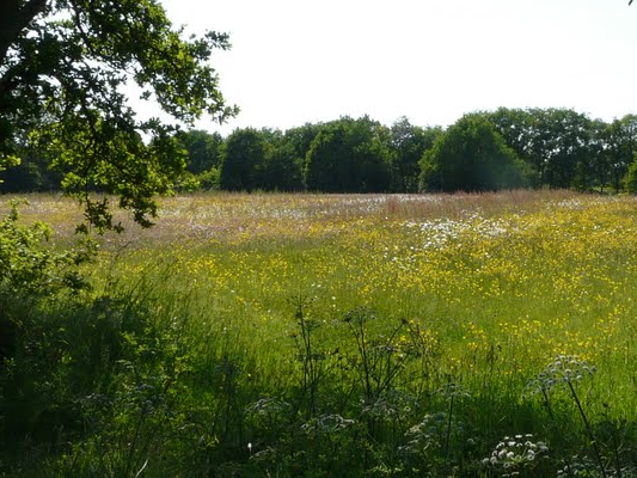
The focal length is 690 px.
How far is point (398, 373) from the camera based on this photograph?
23.1 ft

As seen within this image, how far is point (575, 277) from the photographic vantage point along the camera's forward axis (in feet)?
47.8

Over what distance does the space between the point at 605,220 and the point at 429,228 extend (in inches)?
257

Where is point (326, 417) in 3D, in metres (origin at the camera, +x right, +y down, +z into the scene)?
(0.08, 1.22, 4.82)

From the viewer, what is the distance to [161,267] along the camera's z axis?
19286mm

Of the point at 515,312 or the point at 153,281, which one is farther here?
the point at 153,281

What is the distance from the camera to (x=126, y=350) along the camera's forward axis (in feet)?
30.0

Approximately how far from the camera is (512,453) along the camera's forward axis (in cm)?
495

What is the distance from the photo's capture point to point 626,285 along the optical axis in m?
13.7

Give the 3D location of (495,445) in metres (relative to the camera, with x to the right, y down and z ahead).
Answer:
(1.52, 1.77, 5.81)

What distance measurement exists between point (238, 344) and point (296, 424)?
16.6 feet

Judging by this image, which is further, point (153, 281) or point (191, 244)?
point (191, 244)

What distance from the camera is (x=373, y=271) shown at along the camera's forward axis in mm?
17169

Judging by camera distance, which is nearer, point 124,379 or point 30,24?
point 124,379

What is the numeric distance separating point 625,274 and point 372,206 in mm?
20136

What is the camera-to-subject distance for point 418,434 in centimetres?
484

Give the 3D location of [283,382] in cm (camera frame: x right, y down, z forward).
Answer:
(-38, 172, 848)

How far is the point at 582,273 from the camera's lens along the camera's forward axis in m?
15.2

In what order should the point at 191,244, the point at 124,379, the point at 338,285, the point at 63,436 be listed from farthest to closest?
the point at 191,244
the point at 338,285
the point at 124,379
the point at 63,436

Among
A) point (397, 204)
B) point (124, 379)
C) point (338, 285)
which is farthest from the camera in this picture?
point (397, 204)

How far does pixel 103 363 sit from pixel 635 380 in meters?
6.28

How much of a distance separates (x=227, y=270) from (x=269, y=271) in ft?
3.71

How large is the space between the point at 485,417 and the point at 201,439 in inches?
105
